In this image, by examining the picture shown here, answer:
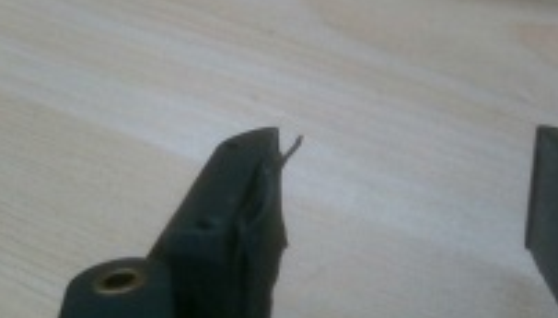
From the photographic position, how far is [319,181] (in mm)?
158

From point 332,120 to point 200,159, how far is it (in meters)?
0.039

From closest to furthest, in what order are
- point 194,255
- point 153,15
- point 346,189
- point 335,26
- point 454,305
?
point 194,255 → point 454,305 → point 346,189 → point 335,26 → point 153,15

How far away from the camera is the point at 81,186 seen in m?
0.183

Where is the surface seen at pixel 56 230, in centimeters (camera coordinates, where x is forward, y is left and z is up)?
(17.9, 6.2, -2.0)

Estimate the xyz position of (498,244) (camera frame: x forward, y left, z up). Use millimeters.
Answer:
(136, -51, -20)

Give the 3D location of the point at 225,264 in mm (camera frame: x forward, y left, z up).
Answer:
(70, 6, -12)

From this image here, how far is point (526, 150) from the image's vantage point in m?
0.142

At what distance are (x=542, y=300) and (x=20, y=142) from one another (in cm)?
15.8

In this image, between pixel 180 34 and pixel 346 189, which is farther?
pixel 180 34

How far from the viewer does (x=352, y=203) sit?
152mm

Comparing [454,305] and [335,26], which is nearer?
[454,305]

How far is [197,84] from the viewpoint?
0.604 feet

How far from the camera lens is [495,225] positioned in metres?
0.138

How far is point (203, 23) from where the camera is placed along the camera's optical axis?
194mm

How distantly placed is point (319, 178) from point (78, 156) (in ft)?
0.249

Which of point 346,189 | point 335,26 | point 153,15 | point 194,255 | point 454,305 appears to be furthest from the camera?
point 153,15

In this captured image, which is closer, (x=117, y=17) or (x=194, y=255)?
(x=194, y=255)

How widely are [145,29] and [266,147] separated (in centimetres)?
12.2

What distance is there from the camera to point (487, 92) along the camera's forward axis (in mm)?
152

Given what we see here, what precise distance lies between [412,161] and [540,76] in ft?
0.132

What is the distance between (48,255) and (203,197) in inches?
4.44

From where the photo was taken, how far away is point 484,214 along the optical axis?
140 millimetres
